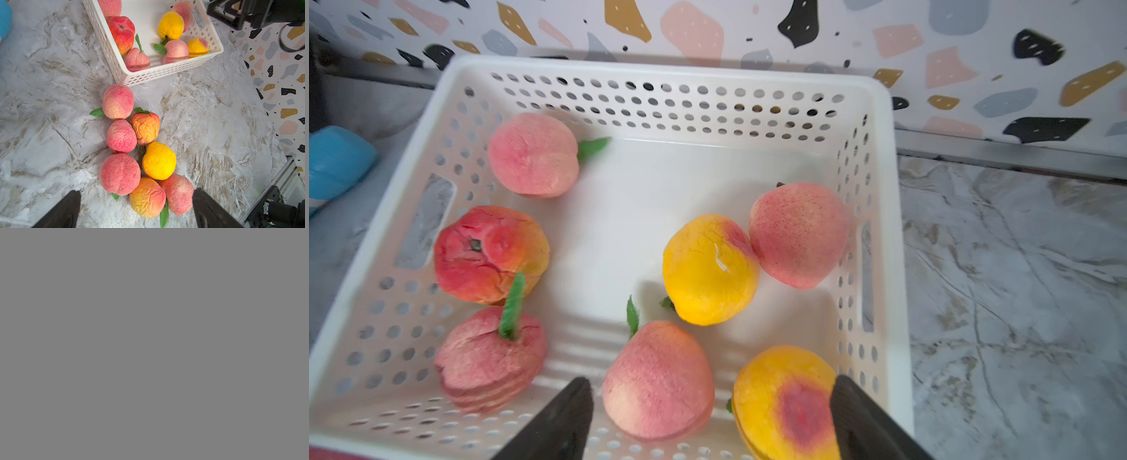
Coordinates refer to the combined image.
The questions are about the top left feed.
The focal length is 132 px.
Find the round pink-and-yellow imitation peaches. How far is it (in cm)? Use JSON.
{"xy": [120, 173], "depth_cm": 21.6}
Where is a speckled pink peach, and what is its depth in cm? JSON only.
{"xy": [176, 193], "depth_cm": 24.5}
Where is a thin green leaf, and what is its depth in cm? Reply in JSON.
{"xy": [164, 215], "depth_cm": 25.4}
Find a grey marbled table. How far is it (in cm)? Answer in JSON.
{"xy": [32, 101], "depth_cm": 24.4}
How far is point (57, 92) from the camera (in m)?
0.26
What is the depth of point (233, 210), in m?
0.38
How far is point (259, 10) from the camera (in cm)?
21.3
